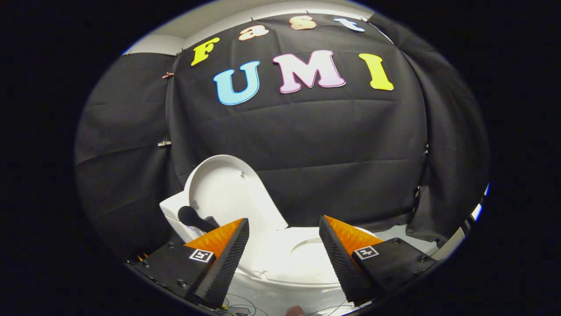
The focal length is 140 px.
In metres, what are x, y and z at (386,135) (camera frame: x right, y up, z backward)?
(0.572, 0.180, -0.639)

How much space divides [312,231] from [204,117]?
95.8cm

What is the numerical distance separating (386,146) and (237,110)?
2.903 feet

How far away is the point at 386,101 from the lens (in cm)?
57.9

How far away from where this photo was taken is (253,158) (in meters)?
0.812

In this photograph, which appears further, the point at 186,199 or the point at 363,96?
the point at 363,96

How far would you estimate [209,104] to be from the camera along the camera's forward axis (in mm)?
767

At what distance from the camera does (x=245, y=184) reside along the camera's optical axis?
506 mm

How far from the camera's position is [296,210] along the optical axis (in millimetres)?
860

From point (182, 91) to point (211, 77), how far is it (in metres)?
0.305

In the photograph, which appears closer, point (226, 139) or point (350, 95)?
point (350, 95)

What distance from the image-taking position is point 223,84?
2.350 feet

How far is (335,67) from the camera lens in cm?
58.4

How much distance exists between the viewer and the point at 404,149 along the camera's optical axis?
0.633 m

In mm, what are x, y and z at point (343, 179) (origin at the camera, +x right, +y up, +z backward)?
(332, -101, -755)

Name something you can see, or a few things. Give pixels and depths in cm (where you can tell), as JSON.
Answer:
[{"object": "black knob", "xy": [189, 216], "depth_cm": 21.6}, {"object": "raised lid", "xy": [228, 193], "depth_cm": 41.6}, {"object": "toilet", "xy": [280, 263]}]

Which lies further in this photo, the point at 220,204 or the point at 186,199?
the point at 220,204

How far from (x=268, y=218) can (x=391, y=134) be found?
0.808 m
